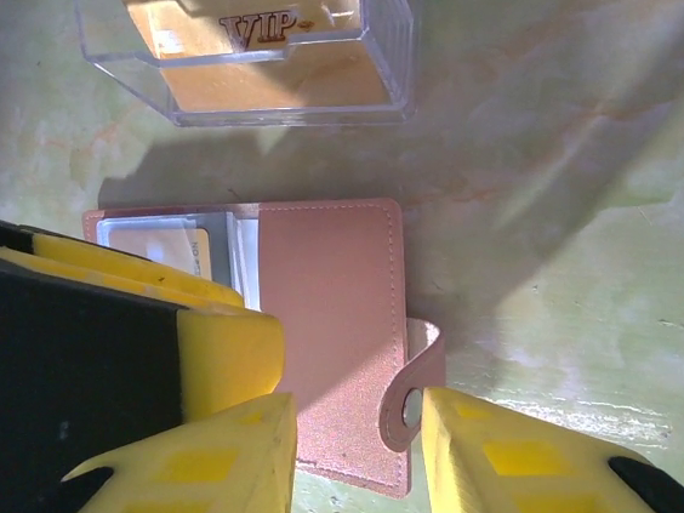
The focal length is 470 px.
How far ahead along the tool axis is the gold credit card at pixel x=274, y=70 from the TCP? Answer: 9.5 cm
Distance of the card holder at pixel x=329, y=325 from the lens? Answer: 16.8 cm
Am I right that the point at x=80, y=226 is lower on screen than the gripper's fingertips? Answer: no
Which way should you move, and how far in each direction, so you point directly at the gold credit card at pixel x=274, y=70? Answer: 2.7 cm to the left and 5.4 cm up
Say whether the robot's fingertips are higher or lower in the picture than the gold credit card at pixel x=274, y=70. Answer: lower
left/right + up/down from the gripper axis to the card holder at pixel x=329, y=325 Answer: 0.9 cm to the left and 2.9 cm down
